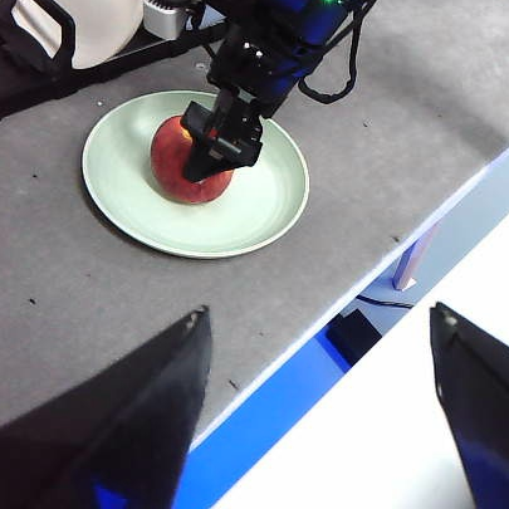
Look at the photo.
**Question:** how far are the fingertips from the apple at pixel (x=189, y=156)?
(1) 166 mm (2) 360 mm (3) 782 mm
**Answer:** (2) 360 mm

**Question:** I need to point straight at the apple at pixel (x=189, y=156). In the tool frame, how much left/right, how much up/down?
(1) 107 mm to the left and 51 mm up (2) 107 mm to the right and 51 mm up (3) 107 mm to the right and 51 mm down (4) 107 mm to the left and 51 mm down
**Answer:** (4) 107 mm to the left and 51 mm down

